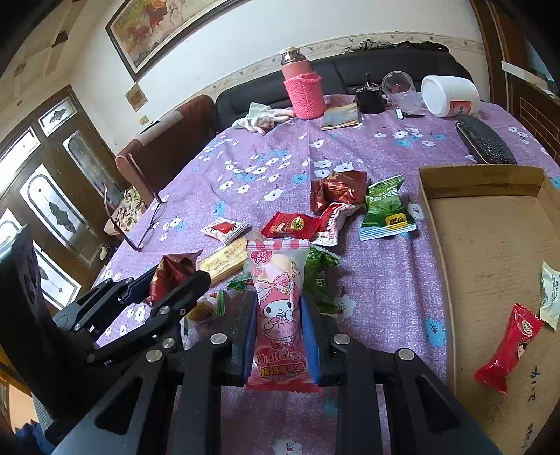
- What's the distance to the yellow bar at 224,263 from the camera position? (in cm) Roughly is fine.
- 23 centimetres, roughly.
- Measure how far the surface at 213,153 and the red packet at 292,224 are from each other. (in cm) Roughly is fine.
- Around 43 centimetres, point to point.
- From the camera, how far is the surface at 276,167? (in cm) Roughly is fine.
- 34 centimetres or so.
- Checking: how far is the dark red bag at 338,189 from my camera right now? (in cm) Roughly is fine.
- 21 centimetres, roughly.
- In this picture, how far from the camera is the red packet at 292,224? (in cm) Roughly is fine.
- It's 20 centimetres away.
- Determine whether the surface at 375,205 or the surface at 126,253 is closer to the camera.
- Closer: the surface at 375,205
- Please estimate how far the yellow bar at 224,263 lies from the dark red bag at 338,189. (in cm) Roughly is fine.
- It comes to 14 centimetres.
